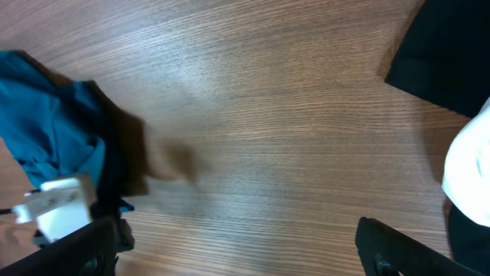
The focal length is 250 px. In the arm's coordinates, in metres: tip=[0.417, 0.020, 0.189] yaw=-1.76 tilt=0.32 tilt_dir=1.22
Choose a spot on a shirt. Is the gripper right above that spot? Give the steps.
Shirt: at (38, 115)
Spot straight below the gripper: (300, 105)
Gap right in the picture ≈ -0.363 m
Gap up in the picture ≈ -0.034 m
Picture right, in the arm's axes = (cos(yaw), sin(yaw)) = (cos(-1.76), sin(-1.76)) = (-0.188, -0.982)
Picture up, in the arm's axes = (-sin(yaw), cos(yaw)) = (0.982, -0.188)
Move = gap right × picture right + gap up × picture up = -0.363 × (-0.188, -0.982) + (-0.034) × (0.982, -0.188) = (0.035, 0.363) m
Target = tip + move = (0.417, 0.020) + (0.035, 0.363) = (0.452, 0.383) m
Distance to move = √(0.035² + 0.363²) = 0.365 m
Lined up (within 0.02 m)? 0.365 ≥ 0.02, so no
